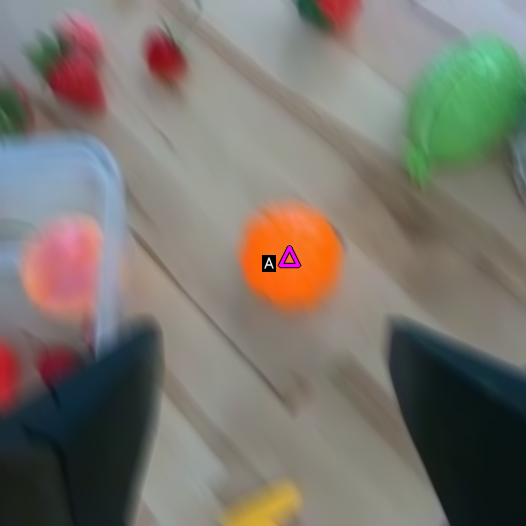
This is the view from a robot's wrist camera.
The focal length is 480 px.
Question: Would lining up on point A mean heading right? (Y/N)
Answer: Y.

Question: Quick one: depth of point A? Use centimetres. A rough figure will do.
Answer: 23cm.

